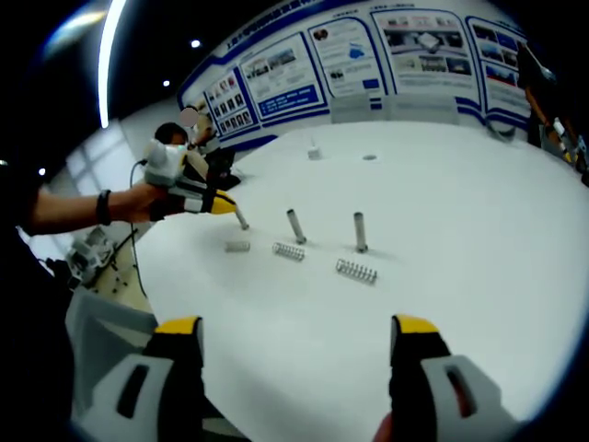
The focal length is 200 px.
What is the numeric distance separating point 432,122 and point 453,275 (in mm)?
922

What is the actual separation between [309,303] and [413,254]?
5.67 inches

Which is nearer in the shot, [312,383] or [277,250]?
[312,383]

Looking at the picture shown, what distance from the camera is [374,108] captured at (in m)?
1.695

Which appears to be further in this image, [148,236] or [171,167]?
[148,236]

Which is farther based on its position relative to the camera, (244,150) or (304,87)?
(244,150)

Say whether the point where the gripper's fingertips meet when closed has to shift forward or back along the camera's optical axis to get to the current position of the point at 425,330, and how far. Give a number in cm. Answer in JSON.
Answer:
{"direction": "back", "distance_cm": 6.5}

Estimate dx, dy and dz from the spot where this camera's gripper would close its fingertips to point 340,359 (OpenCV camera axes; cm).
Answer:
(3.6, 6.2, 2.4)

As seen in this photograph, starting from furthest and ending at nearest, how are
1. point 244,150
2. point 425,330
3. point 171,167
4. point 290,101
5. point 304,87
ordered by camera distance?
1. point 244,150
2. point 290,101
3. point 304,87
4. point 171,167
5. point 425,330

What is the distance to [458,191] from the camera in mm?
271

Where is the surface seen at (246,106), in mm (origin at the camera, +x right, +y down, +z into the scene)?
(-821, -1937, 2560)

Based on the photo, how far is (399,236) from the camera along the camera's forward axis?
24.5 centimetres

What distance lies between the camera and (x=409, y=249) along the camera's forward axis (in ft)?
0.731

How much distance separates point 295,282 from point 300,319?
55 mm

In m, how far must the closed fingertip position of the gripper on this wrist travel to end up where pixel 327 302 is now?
0.088

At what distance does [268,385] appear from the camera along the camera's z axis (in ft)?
0.468

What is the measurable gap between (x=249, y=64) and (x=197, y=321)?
10.227 ft

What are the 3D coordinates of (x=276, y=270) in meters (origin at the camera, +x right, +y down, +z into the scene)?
(-0.030, 0.059, 0.267)

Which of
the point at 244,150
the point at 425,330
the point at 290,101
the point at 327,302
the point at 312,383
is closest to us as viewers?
the point at 425,330

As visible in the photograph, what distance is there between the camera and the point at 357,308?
18.7 cm

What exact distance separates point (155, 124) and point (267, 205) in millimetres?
4785

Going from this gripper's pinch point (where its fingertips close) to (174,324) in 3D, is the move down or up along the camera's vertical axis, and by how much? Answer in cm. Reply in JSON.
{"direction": "up", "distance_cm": 1.8}

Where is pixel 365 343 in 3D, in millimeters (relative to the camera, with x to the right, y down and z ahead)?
(65, 111, 154)

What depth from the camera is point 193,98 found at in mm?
2948

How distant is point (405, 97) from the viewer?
0.705 meters

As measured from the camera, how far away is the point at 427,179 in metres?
0.330

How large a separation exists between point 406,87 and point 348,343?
218.0cm
